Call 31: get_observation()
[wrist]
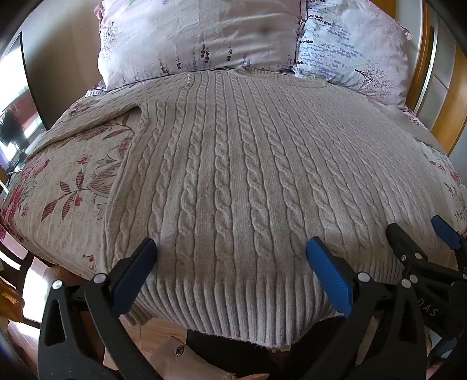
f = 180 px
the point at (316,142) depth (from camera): 174 millimetres
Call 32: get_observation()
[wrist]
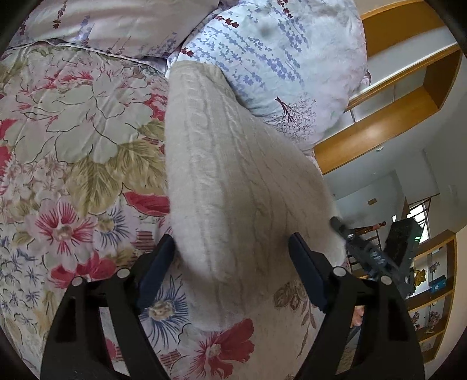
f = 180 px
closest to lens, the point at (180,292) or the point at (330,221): The point at (180,292)
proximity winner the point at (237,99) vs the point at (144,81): The point at (144,81)
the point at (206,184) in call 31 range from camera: 139 millimetres
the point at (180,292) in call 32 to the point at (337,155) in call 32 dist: 1719 millimetres
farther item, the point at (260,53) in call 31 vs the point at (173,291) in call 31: The point at (260,53) in call 31
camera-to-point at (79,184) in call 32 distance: 80 millimetres
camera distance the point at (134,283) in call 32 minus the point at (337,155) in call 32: -1367 millimetres
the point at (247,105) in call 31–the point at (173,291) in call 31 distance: 230 millimetres
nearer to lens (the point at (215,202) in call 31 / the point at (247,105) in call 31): The point at (215,202) in call 31
